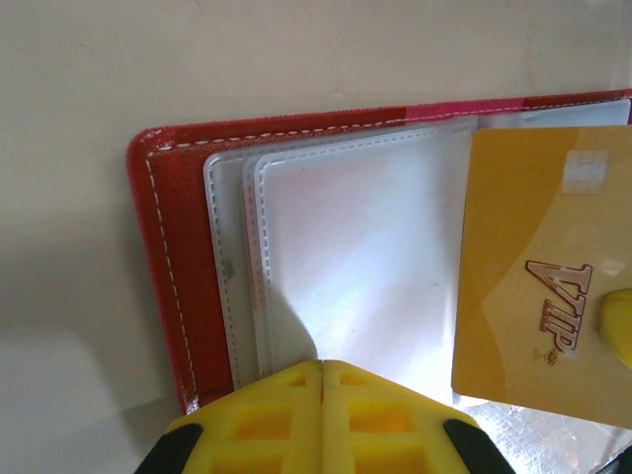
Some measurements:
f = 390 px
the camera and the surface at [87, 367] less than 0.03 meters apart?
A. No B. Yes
A
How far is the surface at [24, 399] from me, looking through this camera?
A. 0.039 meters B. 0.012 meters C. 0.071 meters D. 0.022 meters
C
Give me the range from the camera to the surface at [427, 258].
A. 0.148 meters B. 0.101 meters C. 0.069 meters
B
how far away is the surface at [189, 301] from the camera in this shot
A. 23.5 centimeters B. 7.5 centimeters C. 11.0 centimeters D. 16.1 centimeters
B
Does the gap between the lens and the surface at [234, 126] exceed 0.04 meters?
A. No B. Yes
B
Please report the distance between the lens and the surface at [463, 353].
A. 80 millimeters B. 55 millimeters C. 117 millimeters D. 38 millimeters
C
